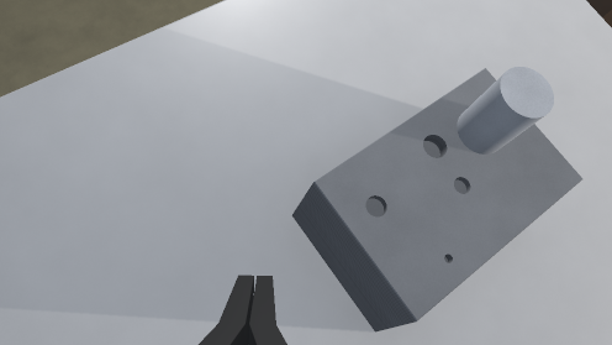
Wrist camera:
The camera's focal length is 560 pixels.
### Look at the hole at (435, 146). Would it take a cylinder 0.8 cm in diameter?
yes

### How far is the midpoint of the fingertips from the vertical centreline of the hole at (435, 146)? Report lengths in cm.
14.2

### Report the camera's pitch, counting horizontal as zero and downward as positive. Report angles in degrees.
67

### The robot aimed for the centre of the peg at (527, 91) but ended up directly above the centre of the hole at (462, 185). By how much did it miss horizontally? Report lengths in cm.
3.6

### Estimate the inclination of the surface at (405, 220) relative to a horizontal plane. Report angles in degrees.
0

